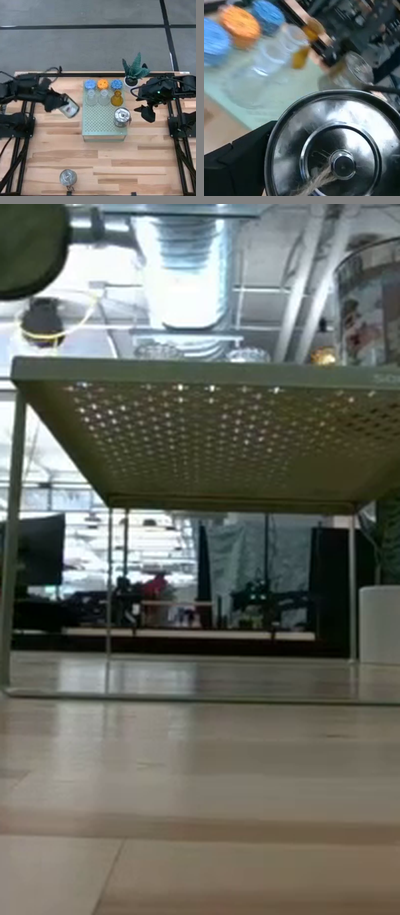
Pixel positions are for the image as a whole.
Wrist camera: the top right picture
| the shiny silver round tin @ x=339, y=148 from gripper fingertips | 2.4 cm. |
